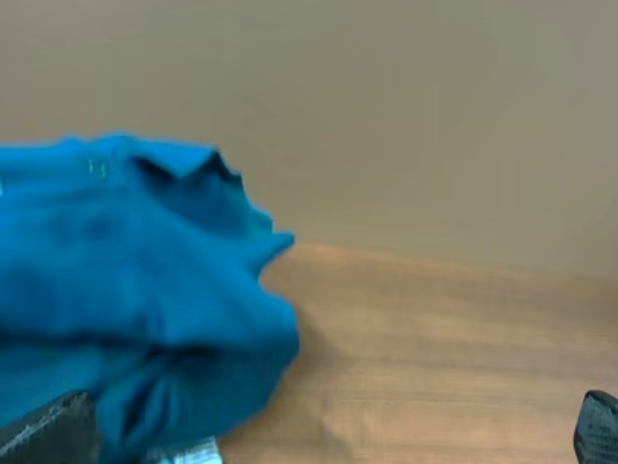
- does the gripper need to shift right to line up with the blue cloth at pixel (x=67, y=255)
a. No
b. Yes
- a.
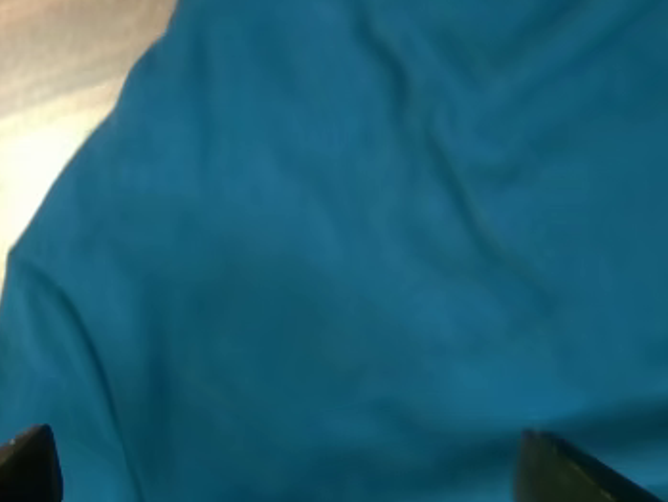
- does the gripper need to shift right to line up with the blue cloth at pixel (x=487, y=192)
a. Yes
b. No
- a.
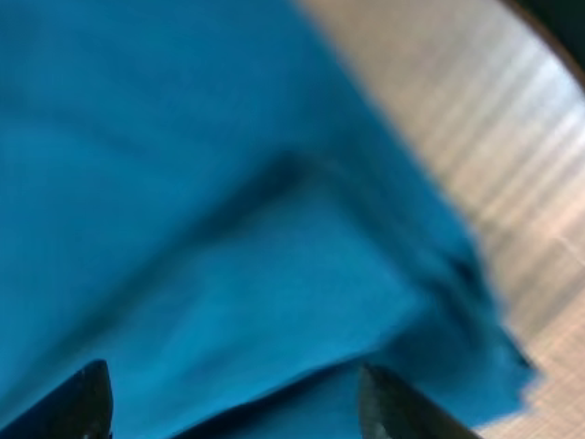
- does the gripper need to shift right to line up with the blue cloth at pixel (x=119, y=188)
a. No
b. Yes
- a.
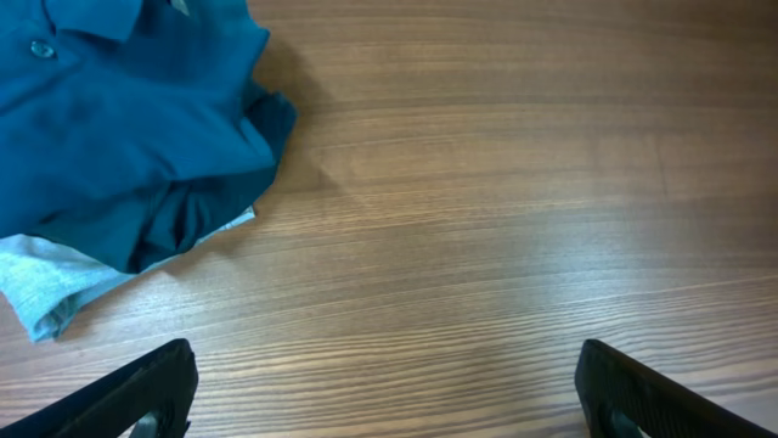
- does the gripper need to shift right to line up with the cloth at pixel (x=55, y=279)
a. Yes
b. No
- b.
